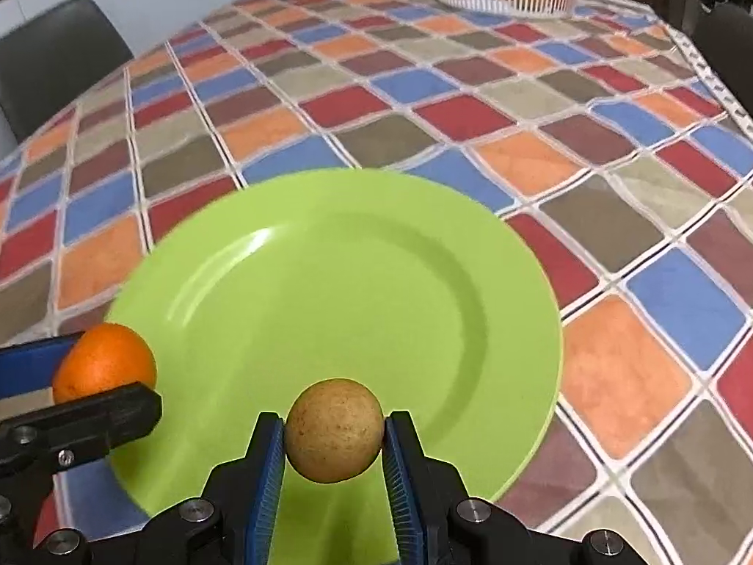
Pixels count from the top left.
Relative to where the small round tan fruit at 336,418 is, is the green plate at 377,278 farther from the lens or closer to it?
farther
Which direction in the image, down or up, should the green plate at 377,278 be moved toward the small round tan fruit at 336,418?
down
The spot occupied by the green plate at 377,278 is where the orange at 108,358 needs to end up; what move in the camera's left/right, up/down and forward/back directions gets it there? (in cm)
right 9.5, up 3.0, forward 9.6
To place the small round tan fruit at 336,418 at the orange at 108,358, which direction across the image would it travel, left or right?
left
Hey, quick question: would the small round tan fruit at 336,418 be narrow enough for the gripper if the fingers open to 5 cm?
yes
